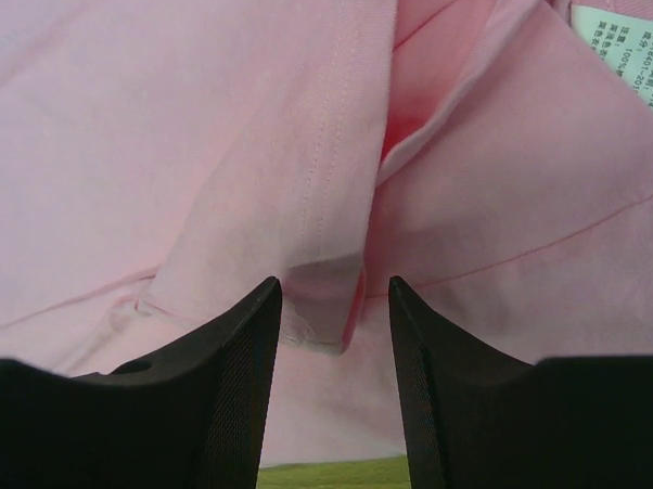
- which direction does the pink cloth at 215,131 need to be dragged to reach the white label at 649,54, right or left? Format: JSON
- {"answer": "right"}
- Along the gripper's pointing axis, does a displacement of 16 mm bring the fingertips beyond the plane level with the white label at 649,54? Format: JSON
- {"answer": false}
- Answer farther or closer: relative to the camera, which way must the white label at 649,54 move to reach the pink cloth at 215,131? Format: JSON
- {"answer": "farther"}
